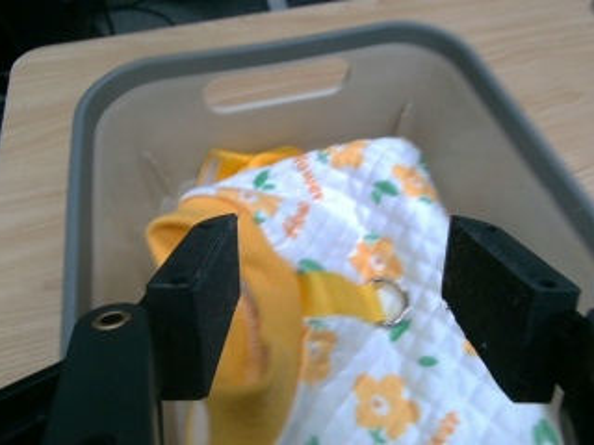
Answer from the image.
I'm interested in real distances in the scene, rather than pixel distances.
straight-line distance the spot at pixel (446, 58) to the spot at pixel (370, 56)	4cm
closer to camera (the spot at pixel (439, 212) vs the spot at pixel (180, 368))	the spot at pixel (180, 368)
distance between the spot at pixel (247, 199) and the spot at pixel (398, 427)	12cm
distance from camera to the spot at pixel (370, 56)	23cm
distance between the spot at pixel (439, 212) and the spot at pixel (25, 358)	23cm
closer to camera (the spot at pixel (446, 58) vs the spot at pixel (398, 427))	the spot at pixel (398, 427)
the spot at pixel (247, 199) z-depth	19cm
